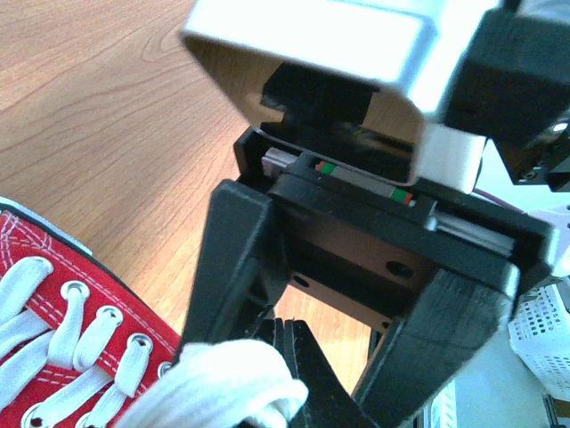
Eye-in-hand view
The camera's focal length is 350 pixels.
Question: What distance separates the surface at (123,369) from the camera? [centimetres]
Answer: 12.1 centimetres

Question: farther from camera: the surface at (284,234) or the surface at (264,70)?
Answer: The surface at (284,234)

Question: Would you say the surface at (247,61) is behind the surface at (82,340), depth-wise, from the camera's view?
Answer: No

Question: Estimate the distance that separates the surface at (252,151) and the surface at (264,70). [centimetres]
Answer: 5.7 centimetres

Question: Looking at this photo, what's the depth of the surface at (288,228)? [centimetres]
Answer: 11.2 centimetres

